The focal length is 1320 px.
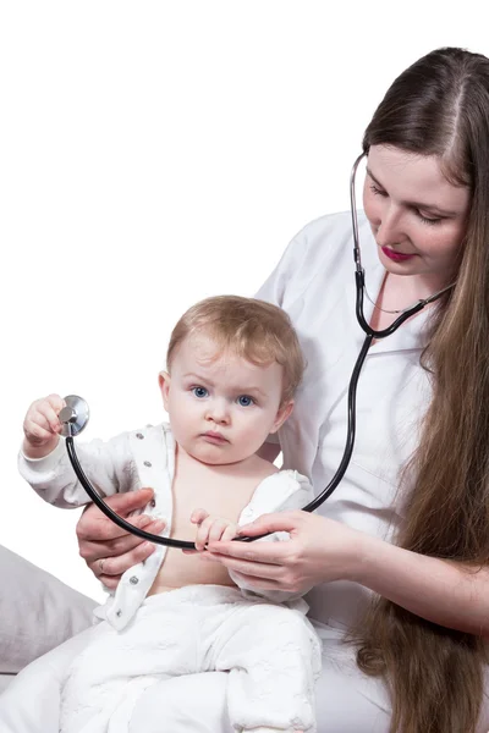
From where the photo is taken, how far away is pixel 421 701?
218 cm

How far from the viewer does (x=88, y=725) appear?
6.73 ft

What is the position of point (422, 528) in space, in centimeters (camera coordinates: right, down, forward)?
(30, 28, 224)

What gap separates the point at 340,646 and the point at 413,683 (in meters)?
0.14

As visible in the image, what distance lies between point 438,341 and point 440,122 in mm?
373

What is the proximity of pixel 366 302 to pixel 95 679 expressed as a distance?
84 cm

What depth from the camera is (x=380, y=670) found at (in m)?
2.22

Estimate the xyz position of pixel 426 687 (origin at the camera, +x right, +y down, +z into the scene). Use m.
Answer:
(0.30, 0.54, 2.21)

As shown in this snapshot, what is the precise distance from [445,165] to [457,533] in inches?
25.1

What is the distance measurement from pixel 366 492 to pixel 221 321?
0.40m

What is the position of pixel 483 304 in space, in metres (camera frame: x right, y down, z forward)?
(0.40, -0.10, 2.20)

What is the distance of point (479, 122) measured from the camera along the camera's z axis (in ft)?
6.91

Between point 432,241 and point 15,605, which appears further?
point 15,605

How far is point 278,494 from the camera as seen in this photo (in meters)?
2.21

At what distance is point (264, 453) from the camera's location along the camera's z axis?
2.63m

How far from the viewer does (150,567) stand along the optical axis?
220 centimetres

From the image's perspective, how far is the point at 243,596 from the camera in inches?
86.4

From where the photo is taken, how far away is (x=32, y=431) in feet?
7.04

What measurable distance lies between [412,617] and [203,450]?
0.47 meters

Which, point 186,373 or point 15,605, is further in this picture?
point 15,605
